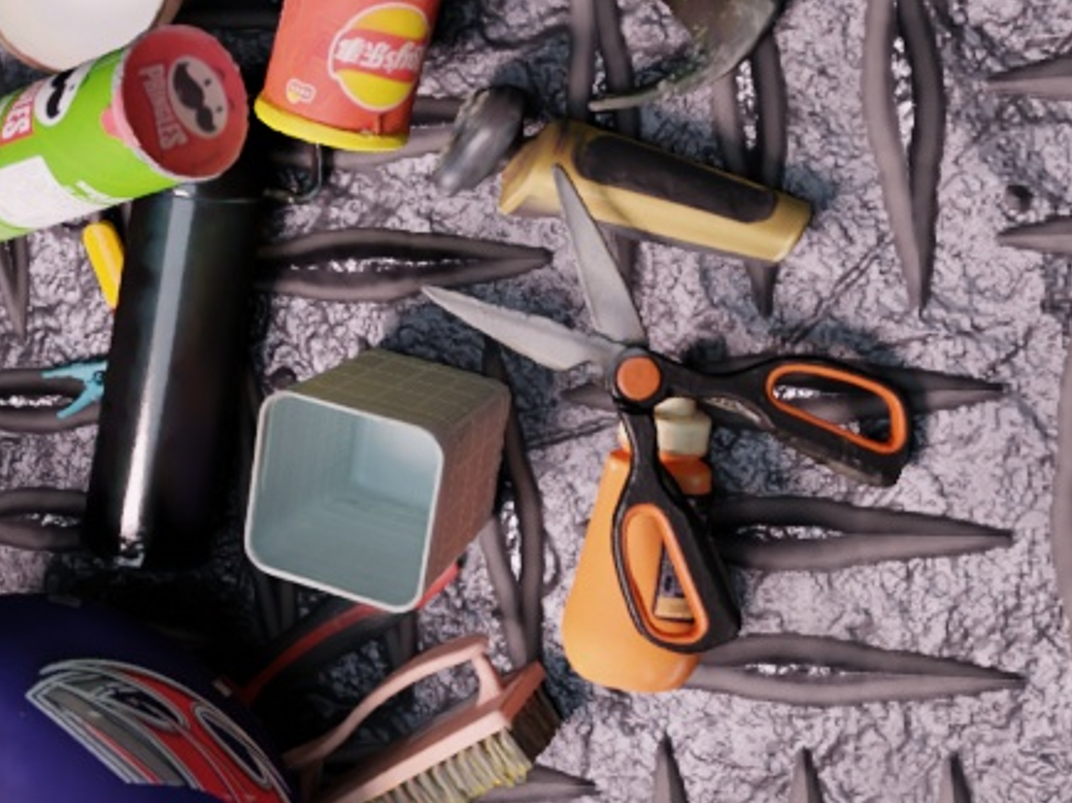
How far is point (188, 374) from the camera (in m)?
1.084
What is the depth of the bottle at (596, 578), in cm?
104.2
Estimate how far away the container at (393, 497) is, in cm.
106.5
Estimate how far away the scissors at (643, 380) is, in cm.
99.9
